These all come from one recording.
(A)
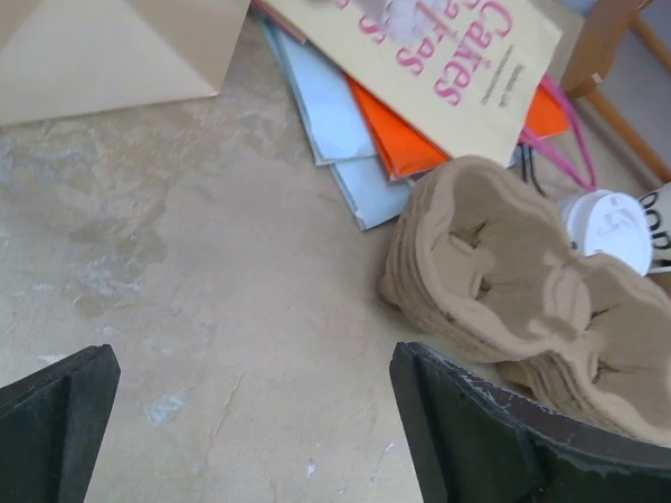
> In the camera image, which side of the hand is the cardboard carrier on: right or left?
right
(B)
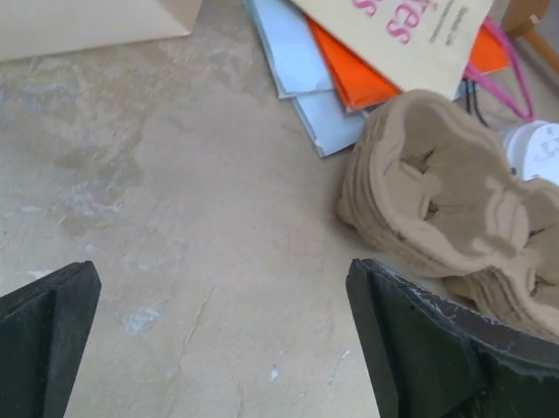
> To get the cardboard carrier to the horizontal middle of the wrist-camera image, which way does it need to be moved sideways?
left
